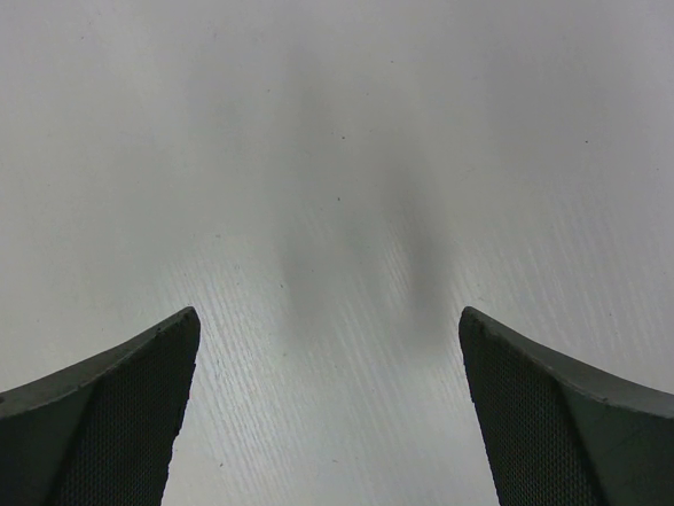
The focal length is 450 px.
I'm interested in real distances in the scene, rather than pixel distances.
dist the spot at pixel (59, 475) to the spot at pixel (631, 199)	23 cm.
the spot at pixel (353, 402) observed depth	21 cm.
measured depth of the spot at pixel (608, 138)	20 cm.
